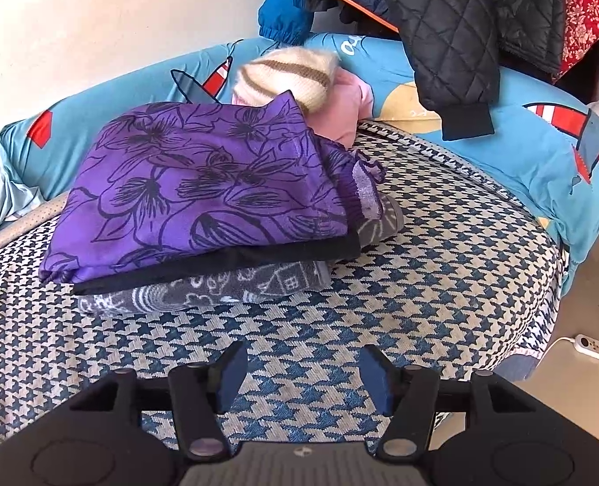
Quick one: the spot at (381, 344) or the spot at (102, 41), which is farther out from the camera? the spot at (102, 41)
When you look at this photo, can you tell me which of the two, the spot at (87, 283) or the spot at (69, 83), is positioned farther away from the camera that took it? the spot at (69, 83)
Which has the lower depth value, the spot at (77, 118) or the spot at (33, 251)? the spot at (33, 251)
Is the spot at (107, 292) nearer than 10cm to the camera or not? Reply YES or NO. NO
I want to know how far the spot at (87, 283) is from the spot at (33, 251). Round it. around 26cm
